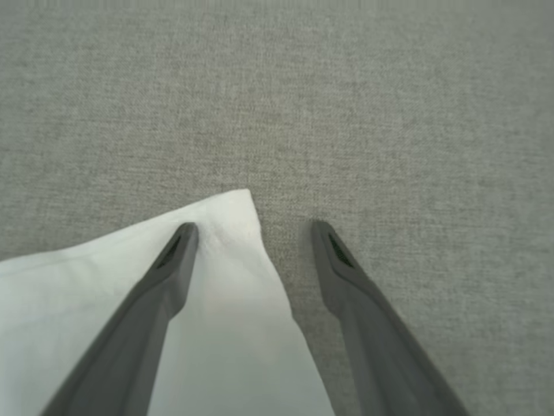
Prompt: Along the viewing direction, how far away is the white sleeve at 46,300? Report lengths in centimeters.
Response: ~8 cm.

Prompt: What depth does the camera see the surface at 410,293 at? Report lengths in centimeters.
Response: ~10 cm.

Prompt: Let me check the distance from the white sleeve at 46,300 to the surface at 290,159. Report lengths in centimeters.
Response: ~9 cm.

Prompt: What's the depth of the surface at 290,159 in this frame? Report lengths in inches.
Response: ~4 in.

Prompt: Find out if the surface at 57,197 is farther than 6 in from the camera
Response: No.

